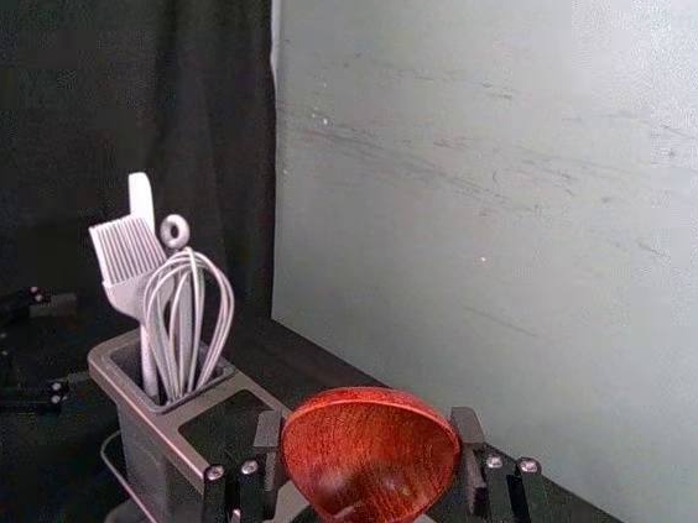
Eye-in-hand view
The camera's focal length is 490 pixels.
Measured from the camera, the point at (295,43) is 31.9 inches away.
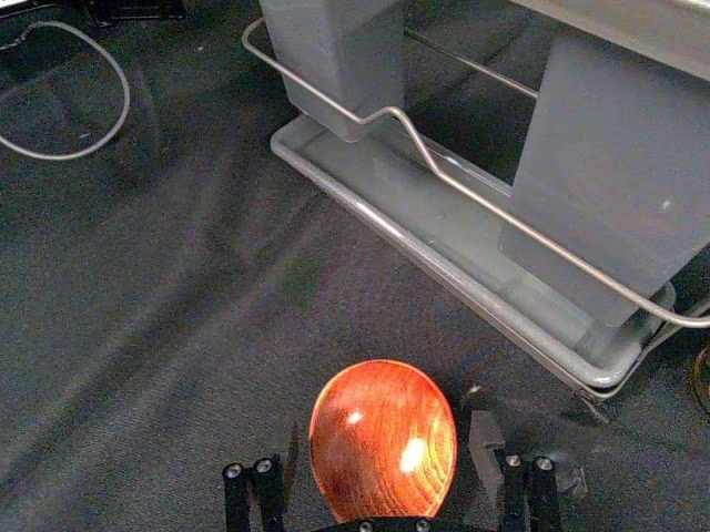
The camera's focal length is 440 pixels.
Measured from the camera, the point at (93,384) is 9.2 inches away.
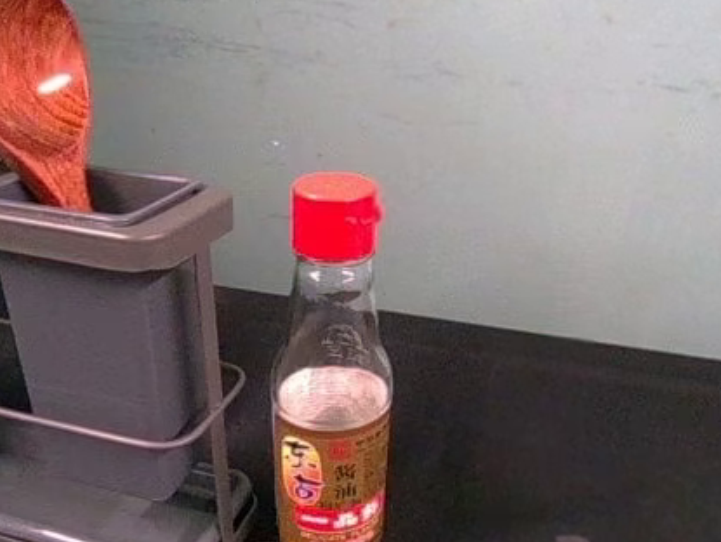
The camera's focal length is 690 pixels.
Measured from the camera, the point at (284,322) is 19.6 inches away.
